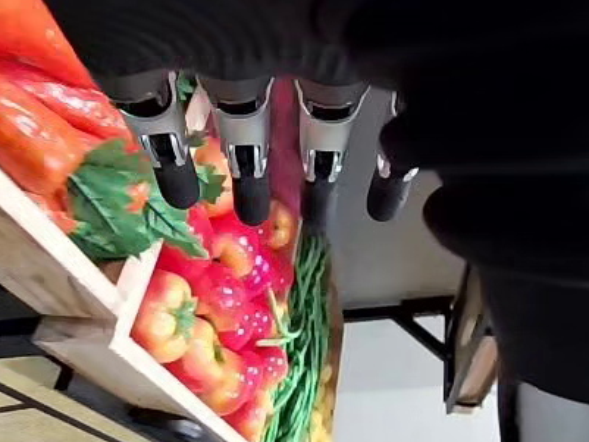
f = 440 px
Question: At what distance from the camera does the spot at pixel column 373, row 201 appear? No need to be exact.
Answer: Around 176 millimeters.

Question: How far back from the lens is the spot at pixel column 576, row 325? No need to be exact.
Answer: Around 56 millimeters.

Question: Find the real distance, not the image one, between the spot at pixel column 340, row 68 and the spot at pixel column 488, row 288. No need to be exact.
Answer: Around 42 millimeters.

Question: What's the range from the camera to the spot at pixel column 340, row 68? No need to be exact.
Answer: Around 74 millimeters.

